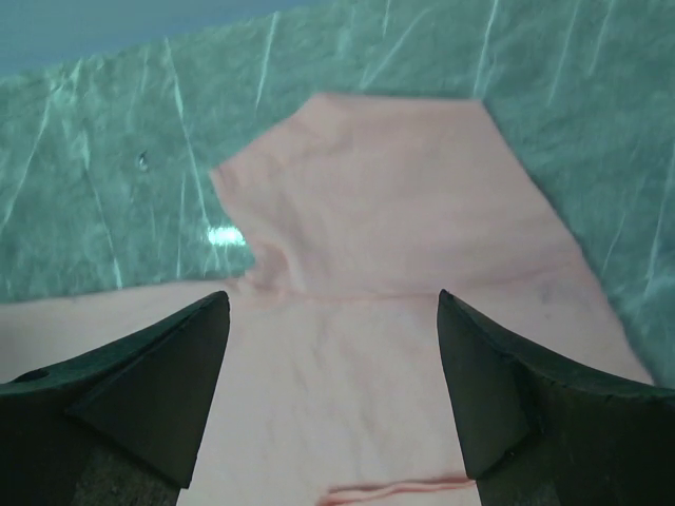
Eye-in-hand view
**How far off is point <174, 139> from whoever took this picture?
(1) 30.2 in
(2) 19.4 in
(3) 12.5 in
(4) 47.0 in**
3

**Is point <344, 97> more remote from the camera than point <154, 285>?
(1) No
(2) Yes**
1

**whats closer to the camera point <569, 249> or point <309, 167>
(1) point <569, 249>
(2) point <309, 167>**
1

**the depth at point <268, 209>?
(1) 17.7 in
(2) 11.8 in**
2

